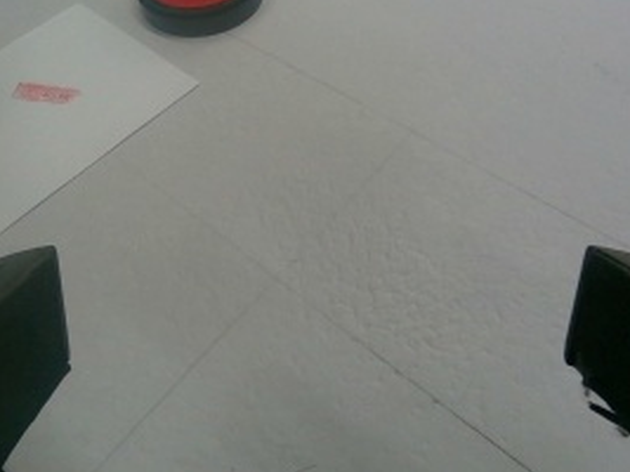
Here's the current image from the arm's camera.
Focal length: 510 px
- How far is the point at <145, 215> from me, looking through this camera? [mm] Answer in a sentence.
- Seen from the camera, the point at <145, 215> lies at a depth of 205 mm.
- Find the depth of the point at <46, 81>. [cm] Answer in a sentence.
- Along the camera's viewing axis, the point at <46, 81> is 24.6 cm out.
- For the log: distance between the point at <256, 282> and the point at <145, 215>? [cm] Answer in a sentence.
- Measured in 3D, the distance from the point at <256, 282> to the point at <145, 215> is 5.6 cm.
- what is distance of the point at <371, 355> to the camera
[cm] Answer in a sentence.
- The point at <371, 355> lies at roughly 17.7 cm from the camera.
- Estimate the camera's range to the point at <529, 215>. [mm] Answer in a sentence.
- Measured from the camera, the point at <529, 215> is 206 mm away.
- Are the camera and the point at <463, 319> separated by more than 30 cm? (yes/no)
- No.
